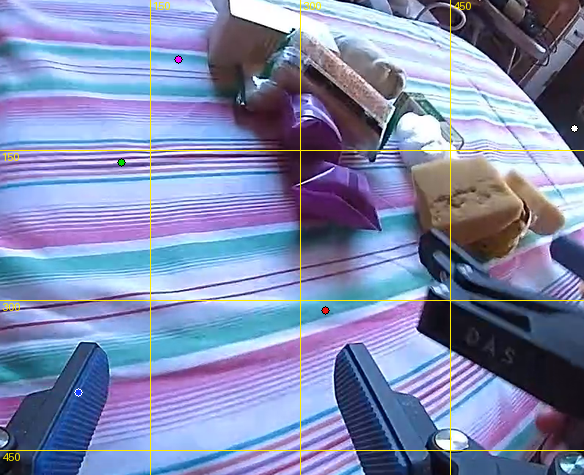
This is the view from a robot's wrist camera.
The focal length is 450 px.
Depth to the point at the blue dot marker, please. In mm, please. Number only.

88

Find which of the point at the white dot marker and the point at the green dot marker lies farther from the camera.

point at the white dot marker

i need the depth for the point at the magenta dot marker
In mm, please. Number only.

323

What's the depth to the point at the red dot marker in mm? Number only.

237

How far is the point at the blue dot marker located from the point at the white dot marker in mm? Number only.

2951

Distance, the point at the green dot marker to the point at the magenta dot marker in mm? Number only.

133

